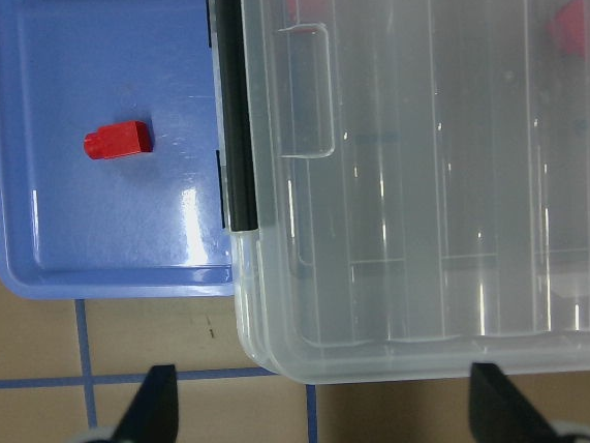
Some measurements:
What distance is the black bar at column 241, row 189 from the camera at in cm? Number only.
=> 31.1
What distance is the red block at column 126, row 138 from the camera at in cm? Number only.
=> 45.6
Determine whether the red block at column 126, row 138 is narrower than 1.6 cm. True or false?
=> False
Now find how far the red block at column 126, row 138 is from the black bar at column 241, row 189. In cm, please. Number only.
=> 19.8
